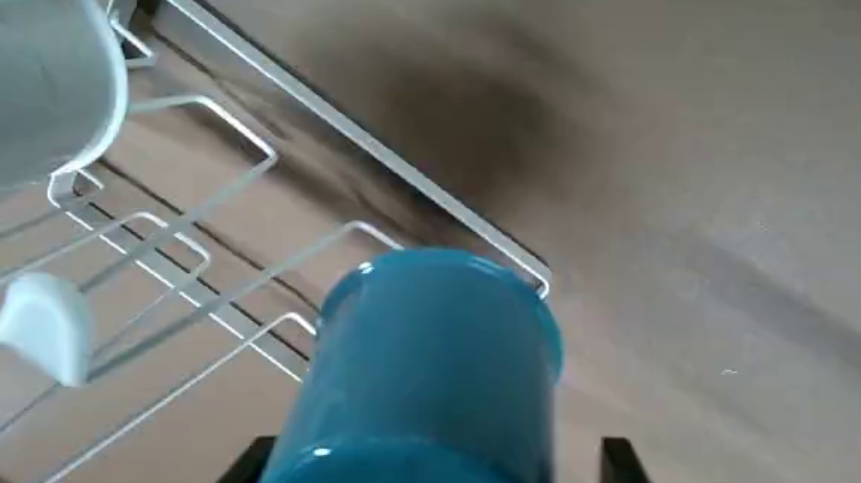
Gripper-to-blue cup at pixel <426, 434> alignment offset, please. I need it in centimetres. 0.1 centimeters left / 2.5 centimeters up
